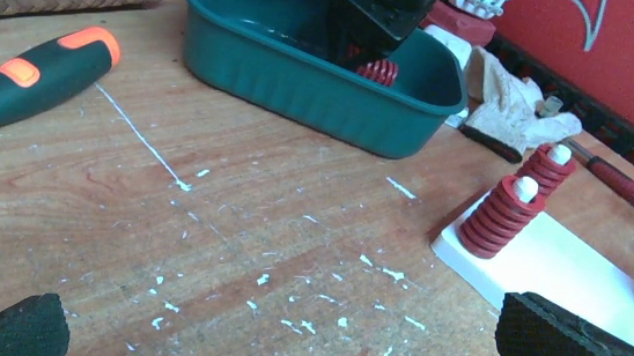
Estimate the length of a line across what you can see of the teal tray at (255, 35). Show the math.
Real size ≈ 20.8 cm
Edges: (188, 3), (449, 114)
Size in the image = √((449 - 188)² + (114 - 3)²) = 284 px
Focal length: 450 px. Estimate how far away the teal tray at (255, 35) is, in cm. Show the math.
Depth = focal length · real size / size in the image = 450 · 20.8 / 284 = 33.0 cm
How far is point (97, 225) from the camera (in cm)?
24.2
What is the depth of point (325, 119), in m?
0.36
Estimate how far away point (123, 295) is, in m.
0.22
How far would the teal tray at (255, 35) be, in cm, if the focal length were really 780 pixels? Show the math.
Depth = focal length · real size / size in the image = 780 · 20.8 / 284 = 57.1 cm
